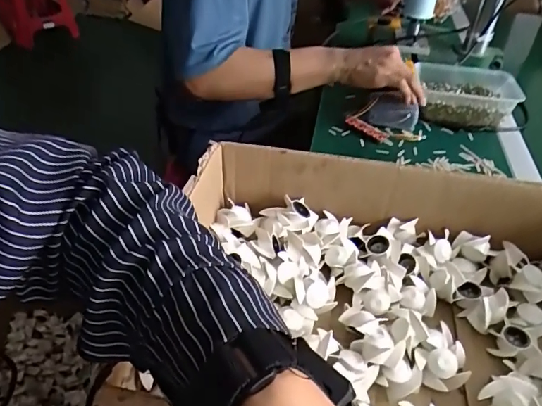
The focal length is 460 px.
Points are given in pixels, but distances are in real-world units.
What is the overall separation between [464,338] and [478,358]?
2.3 cm

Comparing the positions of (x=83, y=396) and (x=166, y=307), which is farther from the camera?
(x=83, y=396)

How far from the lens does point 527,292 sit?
0.447 metres

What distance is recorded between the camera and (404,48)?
886mm

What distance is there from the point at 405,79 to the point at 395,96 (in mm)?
95

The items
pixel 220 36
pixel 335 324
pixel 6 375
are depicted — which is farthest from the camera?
pixel 6 375

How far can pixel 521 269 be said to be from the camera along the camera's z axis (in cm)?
45.5

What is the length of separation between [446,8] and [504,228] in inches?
38.53

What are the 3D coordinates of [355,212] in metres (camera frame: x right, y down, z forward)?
(0.093, 0.010, 0.504)

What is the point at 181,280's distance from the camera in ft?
0.706

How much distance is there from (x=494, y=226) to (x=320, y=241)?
184 mm

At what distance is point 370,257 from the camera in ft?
1.556

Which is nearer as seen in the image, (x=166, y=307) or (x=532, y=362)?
(x=166, y=307)

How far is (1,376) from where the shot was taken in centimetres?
105.4

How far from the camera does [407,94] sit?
718mm

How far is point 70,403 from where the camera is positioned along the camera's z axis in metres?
1.059

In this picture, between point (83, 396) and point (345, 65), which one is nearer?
point (345, 65)

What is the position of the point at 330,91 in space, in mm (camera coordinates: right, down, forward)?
(103, -195, 798)

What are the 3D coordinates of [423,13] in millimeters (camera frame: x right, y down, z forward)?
(296, -368, 885)

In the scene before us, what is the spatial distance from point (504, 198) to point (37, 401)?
1.086 meters

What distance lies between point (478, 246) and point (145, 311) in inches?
14.79

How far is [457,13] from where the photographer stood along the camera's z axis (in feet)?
4.246

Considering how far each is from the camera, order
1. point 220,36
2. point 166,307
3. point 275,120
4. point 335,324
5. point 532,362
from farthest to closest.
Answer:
1. point 275,120
2. point 220,36
3. point 335,324
4. point 532,362
5. point 166,307
